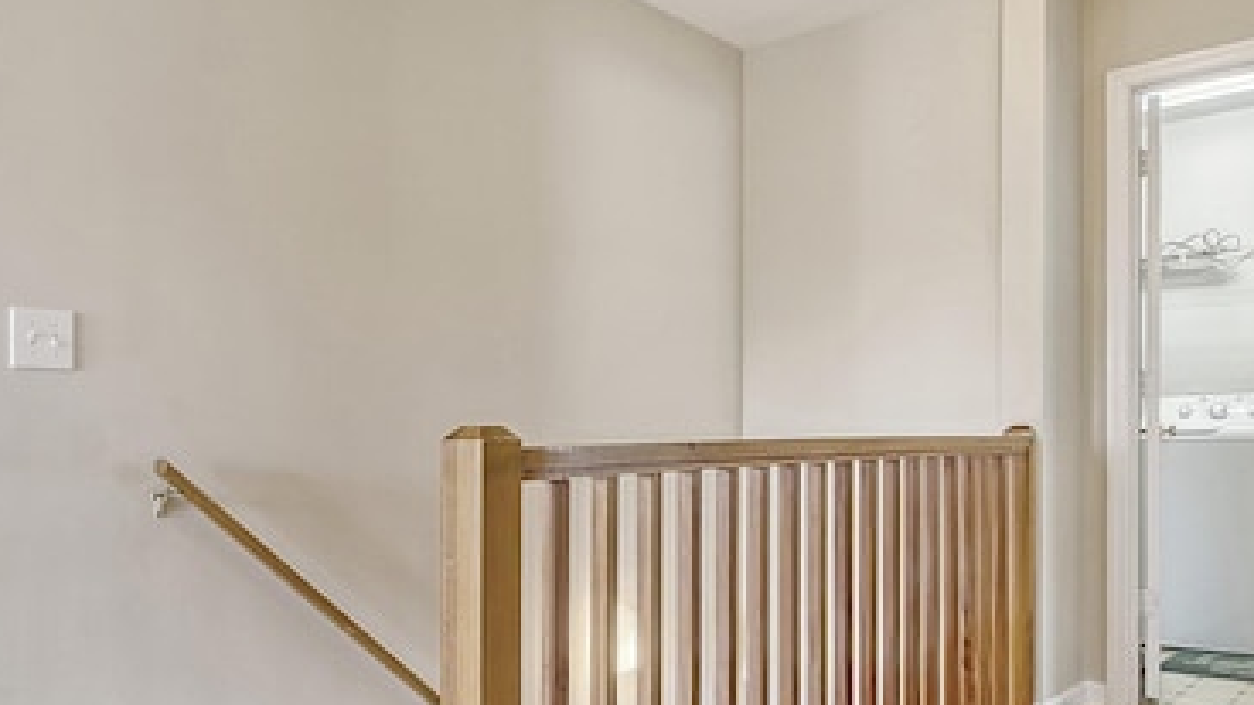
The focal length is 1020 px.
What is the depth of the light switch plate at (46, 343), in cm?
197.9
